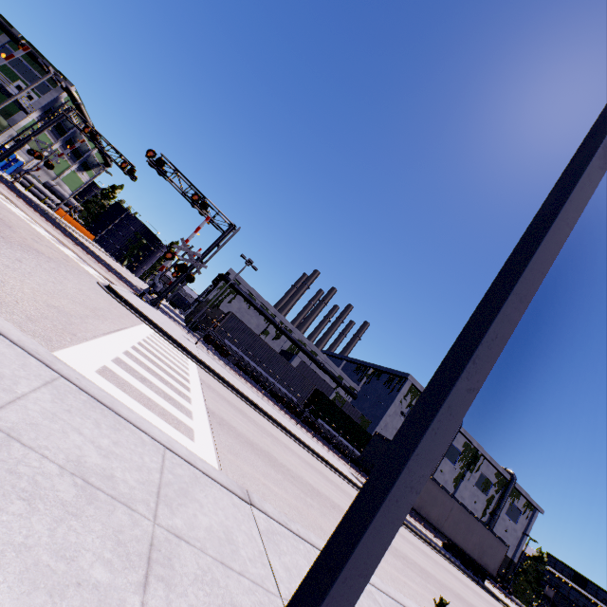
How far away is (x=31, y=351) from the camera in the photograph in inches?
114

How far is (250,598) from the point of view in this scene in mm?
2152

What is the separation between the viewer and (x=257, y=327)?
49.2 meters

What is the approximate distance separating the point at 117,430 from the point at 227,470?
102 inches

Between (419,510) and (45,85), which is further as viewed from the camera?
(45,85)

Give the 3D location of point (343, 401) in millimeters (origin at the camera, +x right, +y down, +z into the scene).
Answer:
(6010, 14636, 45250)

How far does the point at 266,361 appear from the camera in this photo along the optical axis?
31.4 m

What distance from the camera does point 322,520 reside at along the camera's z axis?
655 cm

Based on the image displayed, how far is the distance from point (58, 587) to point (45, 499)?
500mm

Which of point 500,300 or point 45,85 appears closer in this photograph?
point 500,300

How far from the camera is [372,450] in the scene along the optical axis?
2378 cm

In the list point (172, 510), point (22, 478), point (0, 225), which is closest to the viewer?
point (22, 478)

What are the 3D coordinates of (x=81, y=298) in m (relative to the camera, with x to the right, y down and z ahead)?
(-6.00, -0.14, 8.19)

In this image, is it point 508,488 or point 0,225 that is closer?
point 0,225

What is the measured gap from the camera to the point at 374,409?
48.6 m

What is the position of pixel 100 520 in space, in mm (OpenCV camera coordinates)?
(-1194, 1272, 1781)

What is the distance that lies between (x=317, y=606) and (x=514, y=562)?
79572mm

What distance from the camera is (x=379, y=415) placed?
4584cm

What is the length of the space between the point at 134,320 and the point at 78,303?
4.56m

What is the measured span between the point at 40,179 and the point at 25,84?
624 inches

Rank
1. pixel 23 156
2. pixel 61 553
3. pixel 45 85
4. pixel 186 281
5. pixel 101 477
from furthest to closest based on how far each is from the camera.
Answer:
pixel 23 156
pixel 45 85
pixel 186 281
pixel 101 477
pixel 61 553

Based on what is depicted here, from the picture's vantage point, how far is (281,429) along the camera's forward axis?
15789mm

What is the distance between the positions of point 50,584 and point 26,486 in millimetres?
565
